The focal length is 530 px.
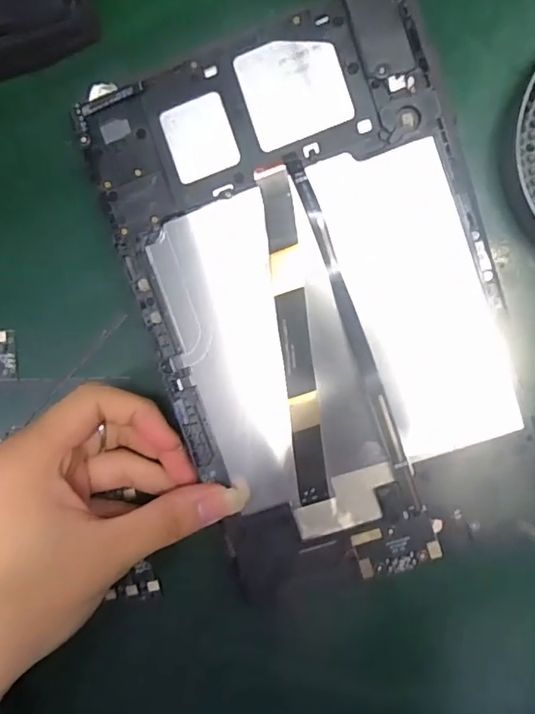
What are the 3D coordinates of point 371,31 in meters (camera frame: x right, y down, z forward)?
(0.043, -0.135, 0.230)

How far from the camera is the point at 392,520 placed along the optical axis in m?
0.24

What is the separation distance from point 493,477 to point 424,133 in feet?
0.50

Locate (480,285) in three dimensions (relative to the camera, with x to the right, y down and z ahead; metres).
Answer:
(0.093, -0.031, 0.234)

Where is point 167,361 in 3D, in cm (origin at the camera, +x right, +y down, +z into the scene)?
(-4.7, 0.3, 24.4)

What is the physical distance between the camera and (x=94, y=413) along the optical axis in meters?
0.23

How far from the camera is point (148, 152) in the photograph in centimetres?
24.2

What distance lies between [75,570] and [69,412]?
67mm

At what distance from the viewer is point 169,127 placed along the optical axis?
9.49 inches

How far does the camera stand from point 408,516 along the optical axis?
0.23m

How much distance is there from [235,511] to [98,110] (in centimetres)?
19.0

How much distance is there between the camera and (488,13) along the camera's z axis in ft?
0.81

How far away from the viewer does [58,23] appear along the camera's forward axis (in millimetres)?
255

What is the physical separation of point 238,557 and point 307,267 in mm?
138

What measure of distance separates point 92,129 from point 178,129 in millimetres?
39

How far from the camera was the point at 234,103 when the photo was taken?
0.24m

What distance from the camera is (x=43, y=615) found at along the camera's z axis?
212mm
